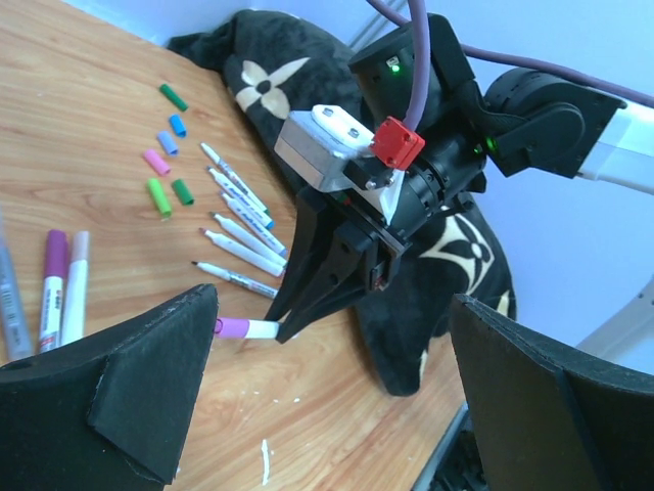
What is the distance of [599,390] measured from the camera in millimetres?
65

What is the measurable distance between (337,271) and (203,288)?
0.132 metres

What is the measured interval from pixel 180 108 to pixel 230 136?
85 millimetres

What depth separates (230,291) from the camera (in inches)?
15.84

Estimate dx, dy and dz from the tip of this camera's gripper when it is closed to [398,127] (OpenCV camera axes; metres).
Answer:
(0.031, -0.075, 0.034)

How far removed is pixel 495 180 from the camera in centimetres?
79.2

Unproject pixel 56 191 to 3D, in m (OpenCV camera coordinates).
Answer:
(-0.228, -0.047, 0.324)

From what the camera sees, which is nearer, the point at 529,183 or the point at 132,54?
the point at 132,54

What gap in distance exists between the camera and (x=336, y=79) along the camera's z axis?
611 millimetres

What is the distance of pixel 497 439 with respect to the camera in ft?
0.338

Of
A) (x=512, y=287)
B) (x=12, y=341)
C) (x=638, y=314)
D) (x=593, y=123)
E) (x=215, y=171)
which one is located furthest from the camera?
(x=512, y=287)

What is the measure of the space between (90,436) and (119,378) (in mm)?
12

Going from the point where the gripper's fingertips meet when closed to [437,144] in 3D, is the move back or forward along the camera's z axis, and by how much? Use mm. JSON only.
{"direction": "forward", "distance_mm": 137}

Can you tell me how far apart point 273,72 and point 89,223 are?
0.422 metres

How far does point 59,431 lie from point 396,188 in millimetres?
190

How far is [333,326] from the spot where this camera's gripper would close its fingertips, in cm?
35.7

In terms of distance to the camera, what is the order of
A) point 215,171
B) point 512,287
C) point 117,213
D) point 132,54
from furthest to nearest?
point 512,287, point 132,54, point 215,171, point 117,213

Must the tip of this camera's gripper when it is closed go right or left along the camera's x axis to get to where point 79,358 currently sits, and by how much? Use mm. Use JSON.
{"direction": "left", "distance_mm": 50}

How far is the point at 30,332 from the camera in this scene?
24.6 cm

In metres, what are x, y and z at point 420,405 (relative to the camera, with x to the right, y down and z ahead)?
(0.116, 0.208, 0.530)

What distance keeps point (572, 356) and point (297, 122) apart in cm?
16.0

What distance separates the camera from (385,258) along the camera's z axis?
0.278m

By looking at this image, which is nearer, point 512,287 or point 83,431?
point 83,431

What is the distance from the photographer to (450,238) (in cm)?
50.5

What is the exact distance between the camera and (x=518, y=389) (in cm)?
9.2

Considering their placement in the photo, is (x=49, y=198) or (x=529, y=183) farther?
(x=529, y=183)

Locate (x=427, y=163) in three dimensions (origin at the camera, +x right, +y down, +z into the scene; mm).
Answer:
(67, -61, 282)
